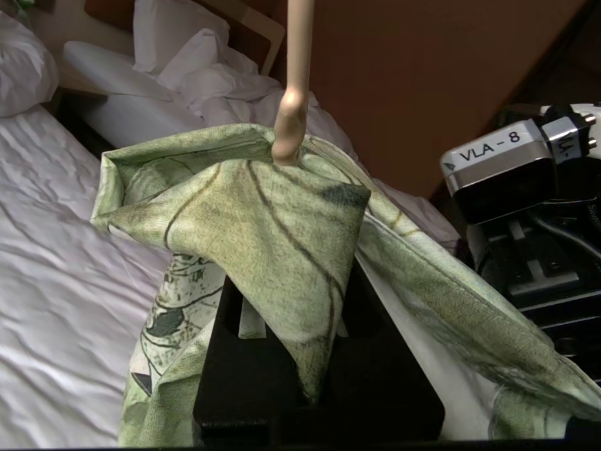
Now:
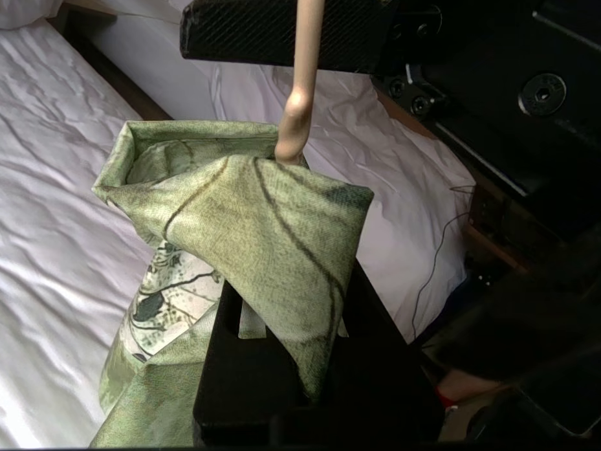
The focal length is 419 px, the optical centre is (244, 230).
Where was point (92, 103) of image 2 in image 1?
[84, 181]
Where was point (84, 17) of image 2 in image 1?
[77, 98]
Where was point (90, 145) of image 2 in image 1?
[82, 223]
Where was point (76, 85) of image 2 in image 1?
[68, 165]
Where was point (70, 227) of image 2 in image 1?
[61, 306]
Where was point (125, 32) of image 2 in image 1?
[116, 110]
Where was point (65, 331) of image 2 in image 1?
[55, 416]
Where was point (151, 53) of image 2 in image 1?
[140, 128]
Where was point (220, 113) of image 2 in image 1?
hidden
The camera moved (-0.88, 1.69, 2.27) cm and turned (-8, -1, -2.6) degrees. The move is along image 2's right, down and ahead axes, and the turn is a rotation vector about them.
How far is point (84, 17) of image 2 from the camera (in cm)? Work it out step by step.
Same point in image 1: (77, 98)
Lens distortion: small
With the camera's turn undone = (77, 98) rotated by (8, 1, 2.6) degrees = (84, 24)
Shift in y = 24 − 17 = 7 px, too small to triangulate
Estimated depth ≈ 173.9 cm
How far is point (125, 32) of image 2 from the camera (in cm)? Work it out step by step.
Same point in image 1: (116, 110)
Lens distortion: small
With the camera's turn undone = (116, 110) rotated by (8, 1, 2.6) degrees = (125, 39)
Shift in y = 39 − 32 = 7 px, too small to triangulate
Estimated depth ≈ 164.2 cm
